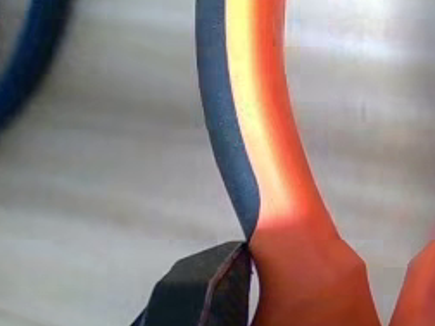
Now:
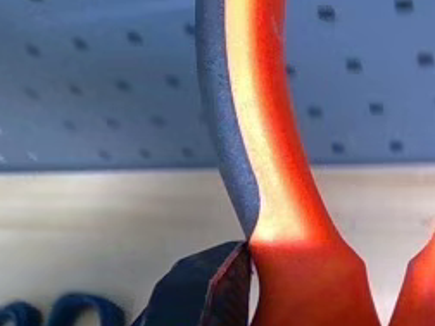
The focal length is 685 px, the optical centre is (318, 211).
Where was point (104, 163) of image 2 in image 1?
out of view
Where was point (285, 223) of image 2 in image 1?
moved
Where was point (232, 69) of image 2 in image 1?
moved
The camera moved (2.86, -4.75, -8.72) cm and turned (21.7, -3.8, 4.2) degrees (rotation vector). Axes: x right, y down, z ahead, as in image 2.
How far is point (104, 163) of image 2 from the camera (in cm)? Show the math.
Match in image 1: out of view, so can't triangulate
Depth by eye ≈ 33.9 cm
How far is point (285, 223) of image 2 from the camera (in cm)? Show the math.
Match in image 1: it moved, so can't triangulate
Depth by eye ≈ 9.2 cm
